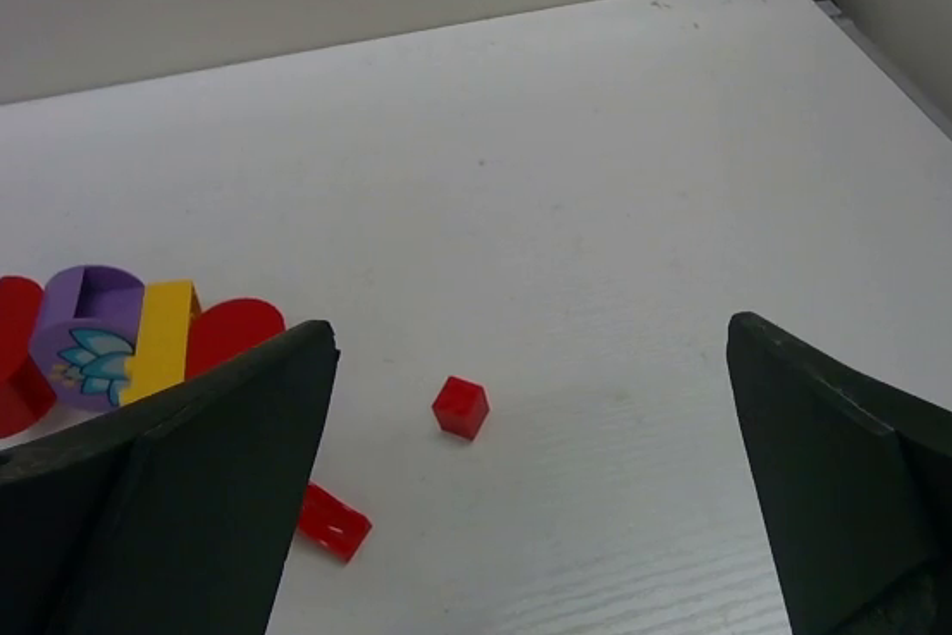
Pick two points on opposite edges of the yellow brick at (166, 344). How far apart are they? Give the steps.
Real size ~ 2.0 cm
Edge pixels: (139, 338), (186, 349)
Size in the image = sqrt((186 - 139)**2 + (349 - 338)**2) = 48 px
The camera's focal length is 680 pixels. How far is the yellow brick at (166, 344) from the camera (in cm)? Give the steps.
Depth = focal length * real size / size in the image = 680 * 2.0 / 48 = 28.3 cm
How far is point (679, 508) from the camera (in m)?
0.256
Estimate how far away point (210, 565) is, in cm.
9.5
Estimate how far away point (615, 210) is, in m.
0.368
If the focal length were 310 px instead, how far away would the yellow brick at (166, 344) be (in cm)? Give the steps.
Depth = focal length * real size / size in the image = 310 * 2.0 / 48 = 12.9 cm
